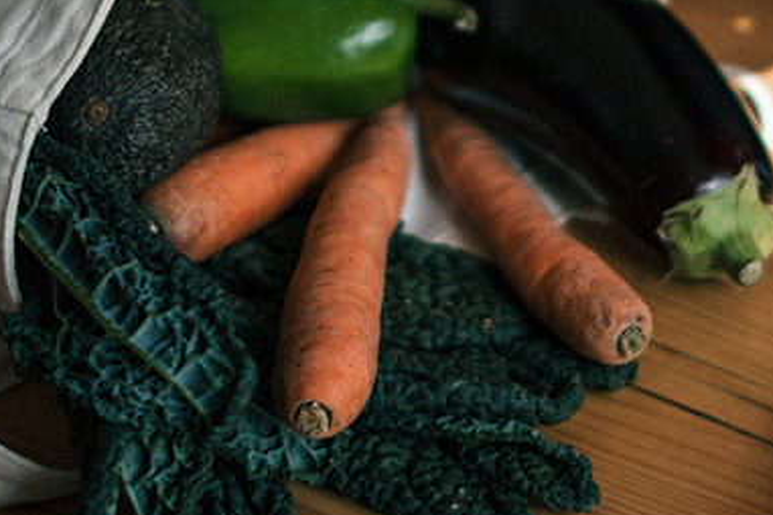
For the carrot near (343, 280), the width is 3.0 cm.
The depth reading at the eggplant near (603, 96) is 72.3 cm.
